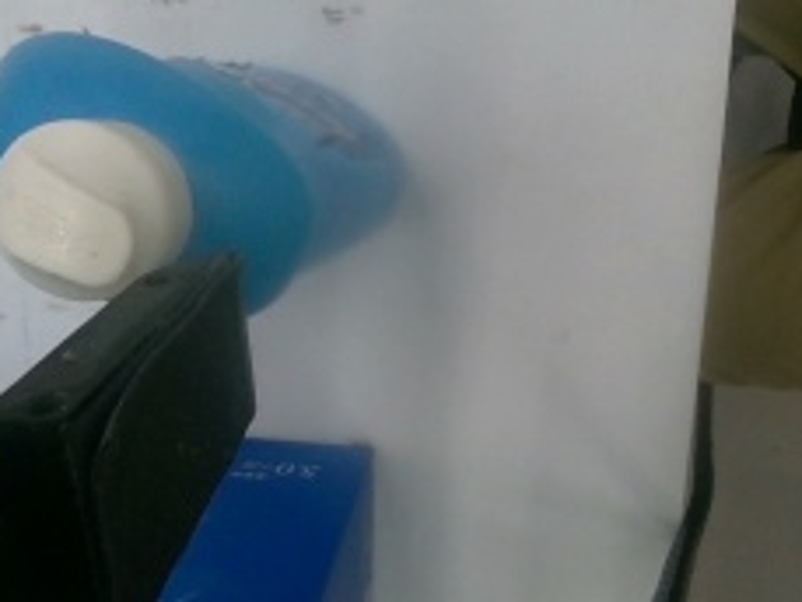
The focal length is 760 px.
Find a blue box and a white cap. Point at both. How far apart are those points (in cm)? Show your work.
Blue box: at (267, 586), depth ≈ 24.4 cm
White cap: at (92, 201), depth ≈ 12.7 cm
Difference in the image plane ≈ 11.8 cm
Depth difference = 24.4 - 12.7 = 11.7 cm
Total distance = √(difference in the image plane² + depth difference²) = √(11.8² + 11.7²) = 16.6 cm
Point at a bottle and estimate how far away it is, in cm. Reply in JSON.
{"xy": [159, 159], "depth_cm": 13.9}
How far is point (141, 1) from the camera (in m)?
0.31
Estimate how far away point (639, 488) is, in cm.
34.3
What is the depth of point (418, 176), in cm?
32.3
